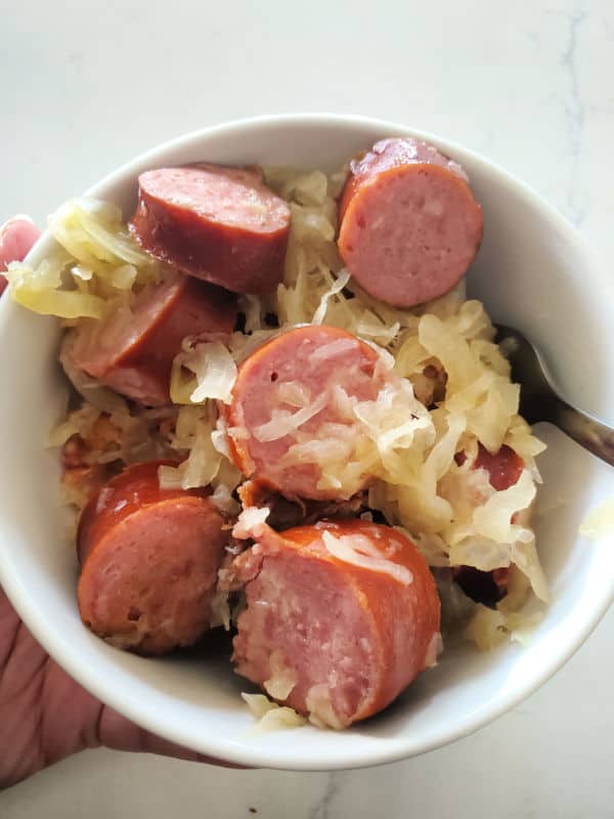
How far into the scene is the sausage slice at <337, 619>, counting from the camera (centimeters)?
Around 28.2cm.
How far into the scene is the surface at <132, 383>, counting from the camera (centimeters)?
Around 31.0cm.
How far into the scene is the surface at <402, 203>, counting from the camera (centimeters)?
Around 30.2cm.
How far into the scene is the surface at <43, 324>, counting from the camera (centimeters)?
Around 30.4cm.
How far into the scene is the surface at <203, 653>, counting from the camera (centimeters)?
Around 31.4cm.
